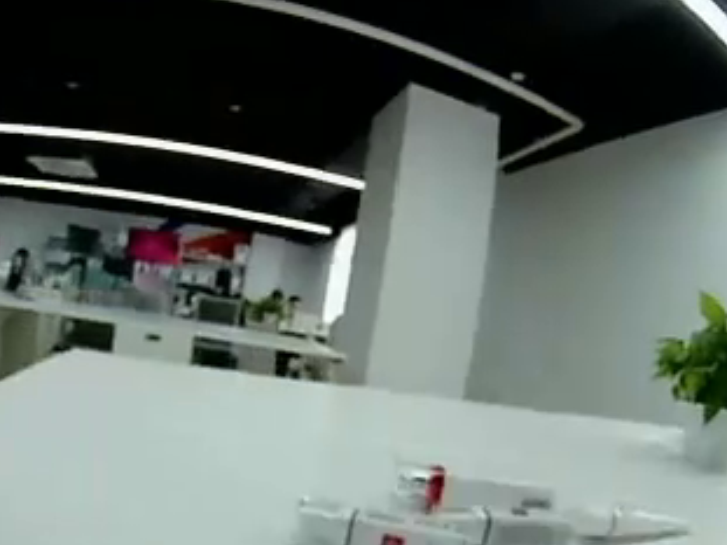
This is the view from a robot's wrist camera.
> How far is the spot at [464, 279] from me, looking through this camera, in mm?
3243 mm
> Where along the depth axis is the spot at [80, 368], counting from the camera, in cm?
77.7 cm
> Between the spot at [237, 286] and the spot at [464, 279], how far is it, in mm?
2650 mm
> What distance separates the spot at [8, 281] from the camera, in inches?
113.5 in
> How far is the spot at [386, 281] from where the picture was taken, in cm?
307.1 cm
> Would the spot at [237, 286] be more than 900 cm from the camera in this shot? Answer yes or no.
no
